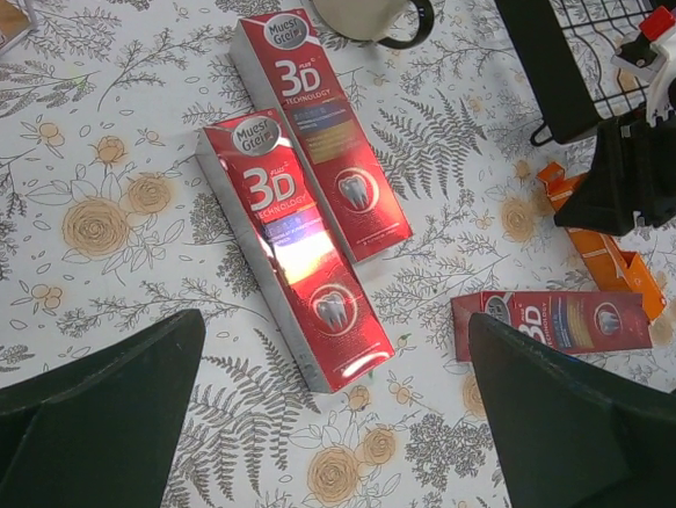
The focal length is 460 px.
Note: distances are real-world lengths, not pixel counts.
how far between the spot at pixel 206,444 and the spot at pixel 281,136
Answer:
21.5 centimetres
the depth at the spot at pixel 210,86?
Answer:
35.2 centimetres
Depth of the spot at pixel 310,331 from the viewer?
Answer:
29.7 centimetres
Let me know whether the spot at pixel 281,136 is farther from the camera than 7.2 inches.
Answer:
yep
